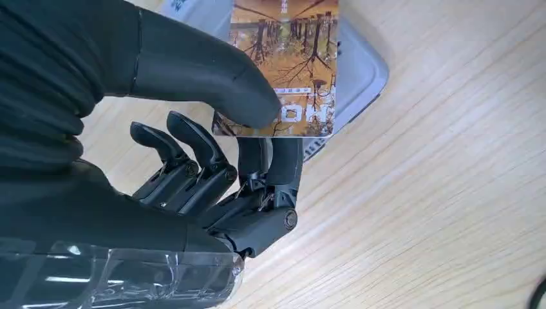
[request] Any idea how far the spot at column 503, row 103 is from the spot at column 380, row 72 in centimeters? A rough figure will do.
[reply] 8 cm
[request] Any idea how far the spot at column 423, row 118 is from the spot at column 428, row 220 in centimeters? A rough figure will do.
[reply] 7 cm
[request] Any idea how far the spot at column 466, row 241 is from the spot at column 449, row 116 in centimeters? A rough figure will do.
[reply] 8 cm
